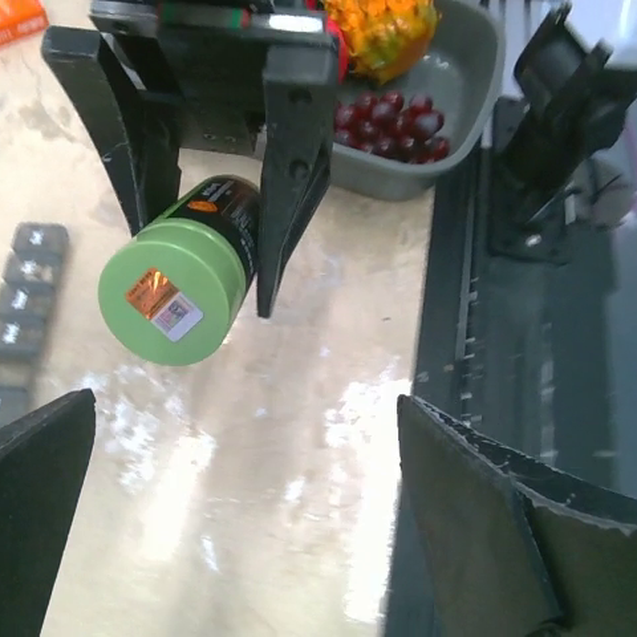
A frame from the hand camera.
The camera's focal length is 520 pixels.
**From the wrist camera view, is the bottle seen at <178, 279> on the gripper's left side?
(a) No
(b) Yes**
(b)

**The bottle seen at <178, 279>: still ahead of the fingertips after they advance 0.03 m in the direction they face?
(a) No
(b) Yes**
(b)

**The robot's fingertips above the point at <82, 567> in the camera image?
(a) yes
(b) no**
(a)

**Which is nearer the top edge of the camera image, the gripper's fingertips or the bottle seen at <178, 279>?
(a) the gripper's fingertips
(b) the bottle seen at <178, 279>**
(b)

